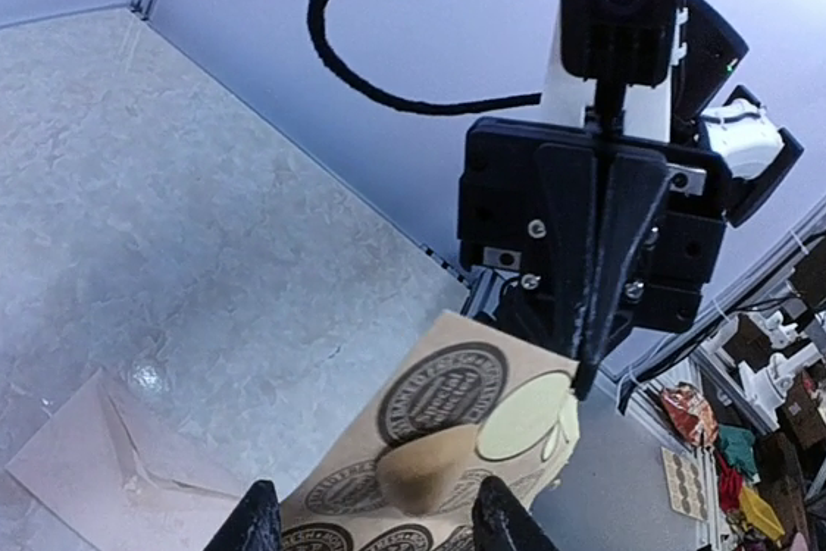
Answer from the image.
Splitting the image down the middle, would the right piece hold more or less of the envelope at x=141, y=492 than the left piece? -> Less.
Is there more horizontal room between the envelope and the left edge of the photo than between it and the right edge? -> No.
